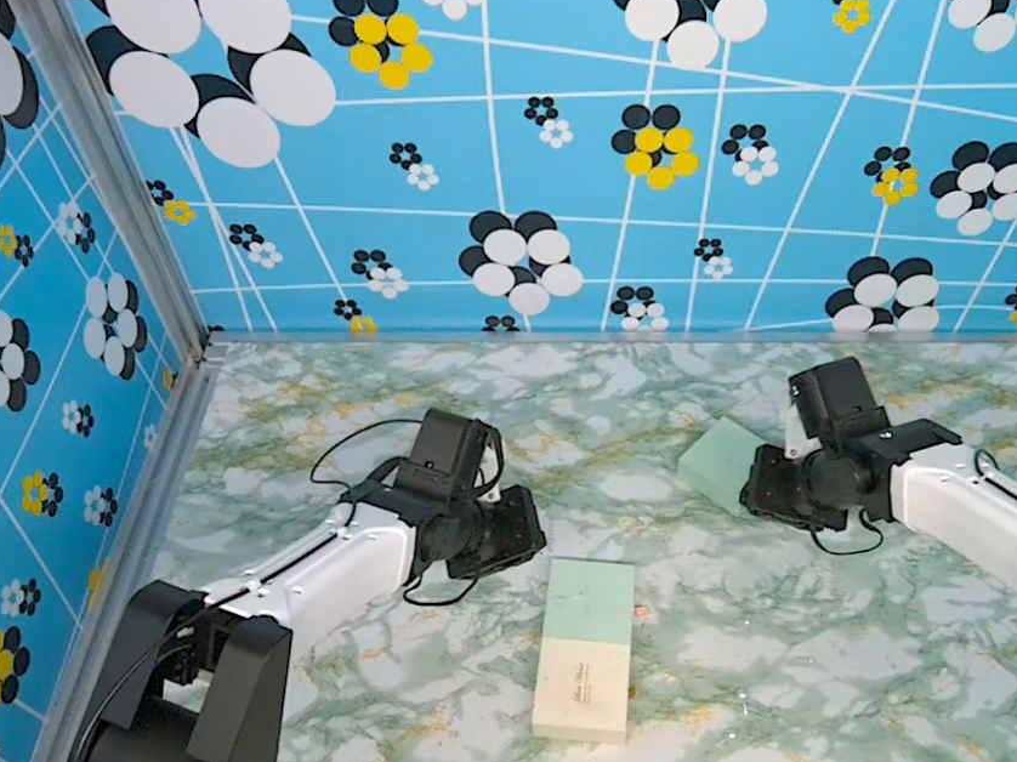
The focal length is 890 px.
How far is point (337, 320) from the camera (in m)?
1.24
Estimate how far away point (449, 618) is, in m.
0.97
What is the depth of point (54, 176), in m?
0.95
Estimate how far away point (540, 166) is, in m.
1.07
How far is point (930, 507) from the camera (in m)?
0.64
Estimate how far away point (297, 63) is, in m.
0.97
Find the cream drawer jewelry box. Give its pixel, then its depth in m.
(581, 692), 0.881 m
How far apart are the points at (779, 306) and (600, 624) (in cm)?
54.5
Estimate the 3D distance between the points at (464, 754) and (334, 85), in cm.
72.6
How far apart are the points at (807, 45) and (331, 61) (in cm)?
51.1
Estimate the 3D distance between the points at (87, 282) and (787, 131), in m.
0.82
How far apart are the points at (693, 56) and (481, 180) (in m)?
0.29
